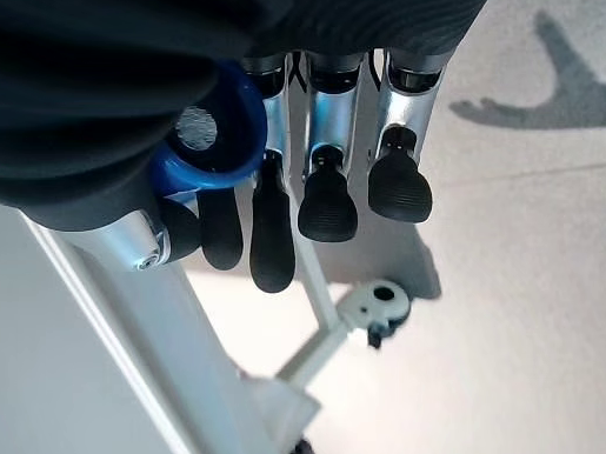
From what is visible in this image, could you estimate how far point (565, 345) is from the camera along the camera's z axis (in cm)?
58.2

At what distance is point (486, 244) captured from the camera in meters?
0.596

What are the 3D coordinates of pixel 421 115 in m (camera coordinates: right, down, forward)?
(0.040, -0.038, 0.133)

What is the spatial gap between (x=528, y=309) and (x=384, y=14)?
637 mm

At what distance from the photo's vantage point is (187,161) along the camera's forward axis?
0.091m

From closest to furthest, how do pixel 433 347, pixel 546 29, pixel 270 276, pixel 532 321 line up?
pixel 270 276 → pixel 546 29 → pixel 532 321 → pixel 433 347

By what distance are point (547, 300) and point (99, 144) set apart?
2.177 ft

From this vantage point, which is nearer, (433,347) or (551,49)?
(551,49)

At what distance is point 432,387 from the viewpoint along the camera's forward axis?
0.766m

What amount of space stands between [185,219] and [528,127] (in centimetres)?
53.4

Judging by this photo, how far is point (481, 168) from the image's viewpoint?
1.843 ft

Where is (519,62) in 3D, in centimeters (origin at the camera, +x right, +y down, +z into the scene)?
(26.5, -20.1, 48.9)

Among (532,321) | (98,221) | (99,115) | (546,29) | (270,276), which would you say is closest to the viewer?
(99,115)

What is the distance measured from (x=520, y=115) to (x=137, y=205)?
21.70 inches

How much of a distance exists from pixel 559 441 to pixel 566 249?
0.372m

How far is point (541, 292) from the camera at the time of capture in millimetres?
575

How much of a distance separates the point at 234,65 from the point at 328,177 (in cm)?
5.1

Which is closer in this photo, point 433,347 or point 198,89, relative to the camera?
point 198,89

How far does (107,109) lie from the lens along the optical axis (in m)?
0.051

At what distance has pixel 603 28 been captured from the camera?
434 mm

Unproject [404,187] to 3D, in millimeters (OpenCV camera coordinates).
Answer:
(32, -12, 123)

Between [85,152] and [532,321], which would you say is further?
[532,321]

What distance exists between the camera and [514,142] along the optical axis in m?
0.526
